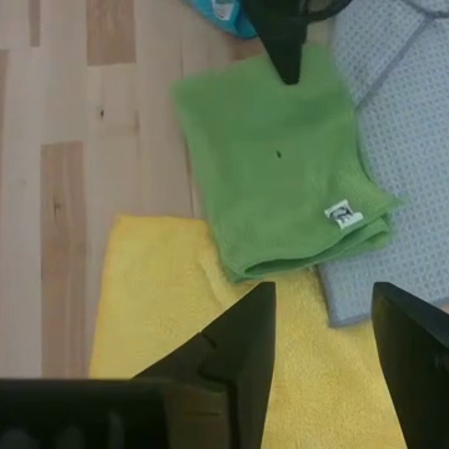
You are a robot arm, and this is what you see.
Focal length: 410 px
> How far must I push the gripper forward so the fingertips line up with the yellow towel near <166, 288>?
~20.3 centimeters
> Is the green towel near <297, 206> less than 10 centimeters away from the gripper tips or not?
no
> left or right of the gripper, the yellow towel near <166, 288>?
left
